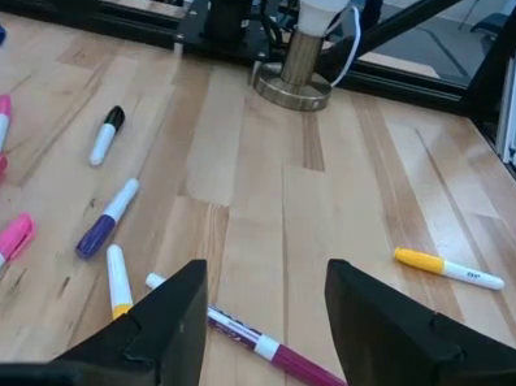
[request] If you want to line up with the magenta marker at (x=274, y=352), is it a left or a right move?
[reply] right
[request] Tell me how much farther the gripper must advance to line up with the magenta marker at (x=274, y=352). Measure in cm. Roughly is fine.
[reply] 10
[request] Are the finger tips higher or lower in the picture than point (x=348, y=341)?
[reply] higher
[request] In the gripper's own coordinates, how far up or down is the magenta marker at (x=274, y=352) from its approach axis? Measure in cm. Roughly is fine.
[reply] 10 down
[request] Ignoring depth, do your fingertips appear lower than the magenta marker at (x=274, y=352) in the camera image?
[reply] no
